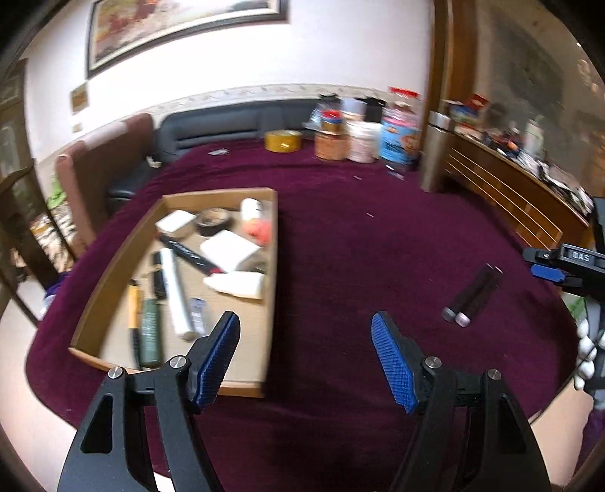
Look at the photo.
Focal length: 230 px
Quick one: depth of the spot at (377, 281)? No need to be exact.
about 26 cm
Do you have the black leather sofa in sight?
yes
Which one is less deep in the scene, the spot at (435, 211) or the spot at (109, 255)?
the spot at (109, 255)
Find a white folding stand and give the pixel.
not visible
